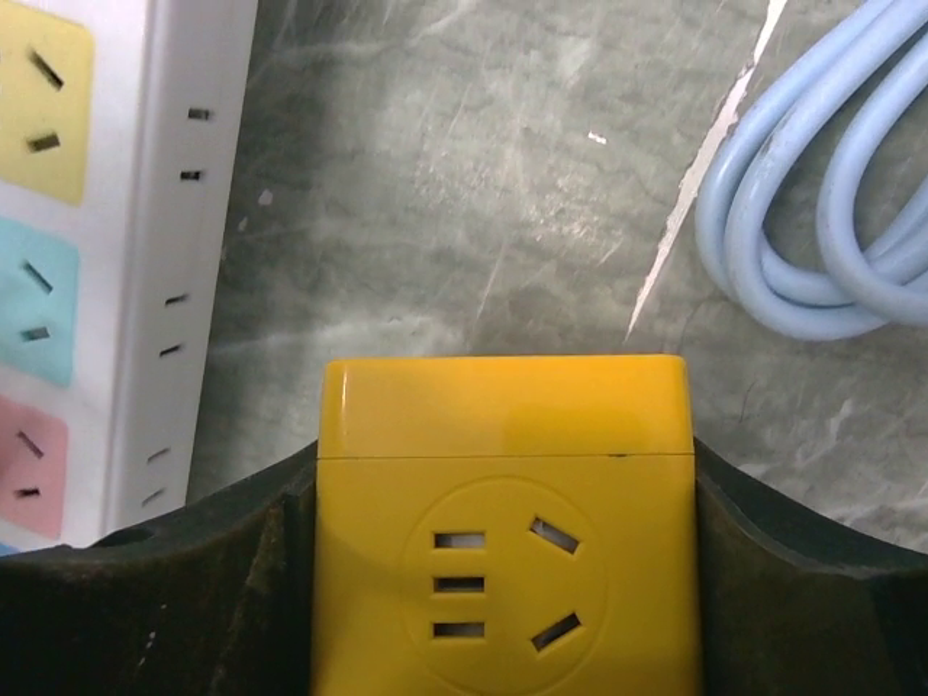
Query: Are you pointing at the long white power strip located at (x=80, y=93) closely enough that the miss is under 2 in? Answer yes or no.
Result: no
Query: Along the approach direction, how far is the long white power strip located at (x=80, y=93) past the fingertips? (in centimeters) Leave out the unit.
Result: 3.0
